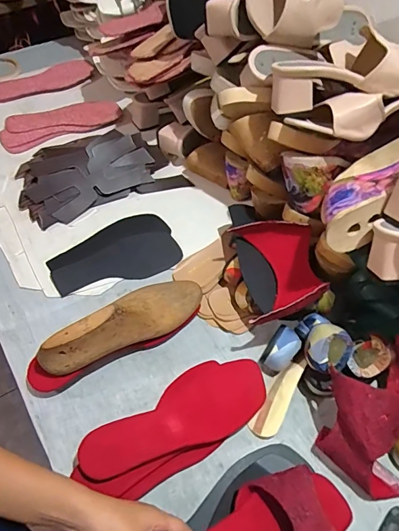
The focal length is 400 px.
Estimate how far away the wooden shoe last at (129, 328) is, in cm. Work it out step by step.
Opposite edges: (36, 359), (202, 291)
Real size ≈ 24.0 cm
Apparent size = √((202 − 36)² + (359 − 291)²) = 179 px
Distance = focal length × real size ÷ apparent size = 400 × 24.0 ÷ 179 = 53.6 cm
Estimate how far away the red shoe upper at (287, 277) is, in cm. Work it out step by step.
Opposite edges: (260, 221), (283, 317)
Real size ≈ 14.2 cm
Apparent size = √((283 − 260)² + (317 − 221)²) = 99 px
Distance = focal length × real size ÷ apparent size = 400 × 14.2 ÷ 99 = 57.4 cm
